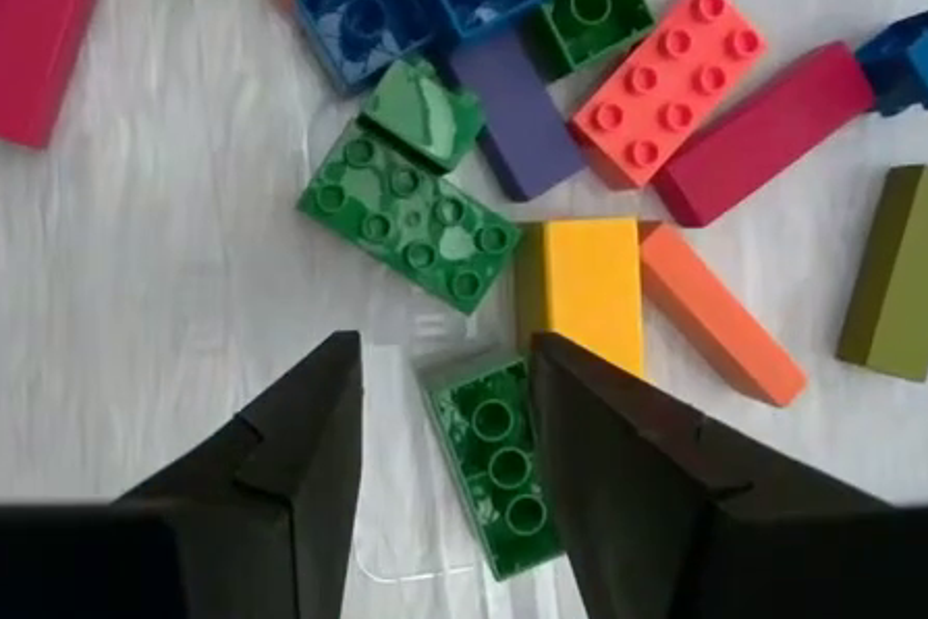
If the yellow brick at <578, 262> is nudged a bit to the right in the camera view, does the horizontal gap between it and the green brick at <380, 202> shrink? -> no
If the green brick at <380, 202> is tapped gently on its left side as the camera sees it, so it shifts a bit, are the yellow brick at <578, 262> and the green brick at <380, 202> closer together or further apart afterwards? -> closer together
